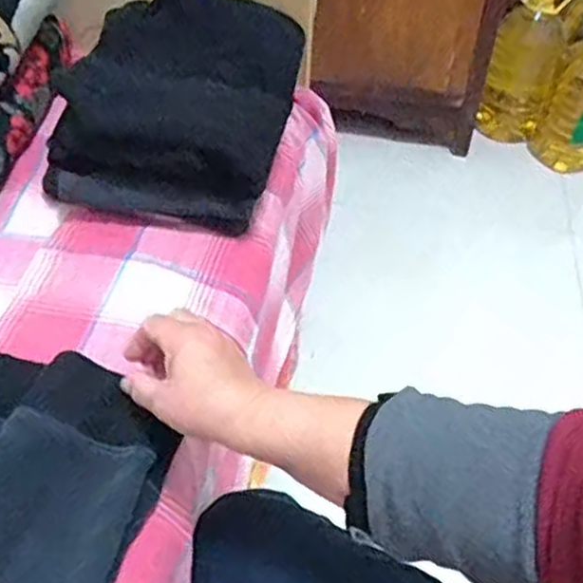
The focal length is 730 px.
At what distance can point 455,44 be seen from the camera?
4.942 feet

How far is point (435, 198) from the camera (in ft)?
5.931

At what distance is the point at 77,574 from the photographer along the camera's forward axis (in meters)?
0.458

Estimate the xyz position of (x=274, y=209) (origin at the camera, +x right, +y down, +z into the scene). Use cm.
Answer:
(-1.7, -8.6, 76.6)

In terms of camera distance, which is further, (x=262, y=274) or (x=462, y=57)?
(x=462, y=57)

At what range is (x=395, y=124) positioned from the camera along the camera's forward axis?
1719 millimetres

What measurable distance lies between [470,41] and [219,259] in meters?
1.025

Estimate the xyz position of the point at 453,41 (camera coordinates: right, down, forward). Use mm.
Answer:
(332, -514, 1501)

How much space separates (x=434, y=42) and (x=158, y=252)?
104.6 cm

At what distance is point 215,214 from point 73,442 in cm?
28.1

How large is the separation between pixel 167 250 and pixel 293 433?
12.21 inches

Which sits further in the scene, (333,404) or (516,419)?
(333,404)

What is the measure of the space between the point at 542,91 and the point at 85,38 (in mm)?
1133

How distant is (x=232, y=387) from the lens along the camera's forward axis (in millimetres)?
469

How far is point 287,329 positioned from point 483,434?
528 millimetres

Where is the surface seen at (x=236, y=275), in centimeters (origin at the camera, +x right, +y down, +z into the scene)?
(-5.3, -1.5, 70.3)

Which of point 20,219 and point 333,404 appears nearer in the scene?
point 333,404

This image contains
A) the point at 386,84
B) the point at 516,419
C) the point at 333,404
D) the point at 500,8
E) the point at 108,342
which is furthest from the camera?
the point at 386,84

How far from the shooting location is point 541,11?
158.3cm

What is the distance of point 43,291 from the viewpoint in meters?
0.648

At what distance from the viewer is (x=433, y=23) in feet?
4.888

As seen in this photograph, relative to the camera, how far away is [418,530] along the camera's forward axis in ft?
1.297

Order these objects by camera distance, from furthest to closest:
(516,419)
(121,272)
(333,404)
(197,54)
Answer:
(197,54), (121,272), (333,404), (516,419)
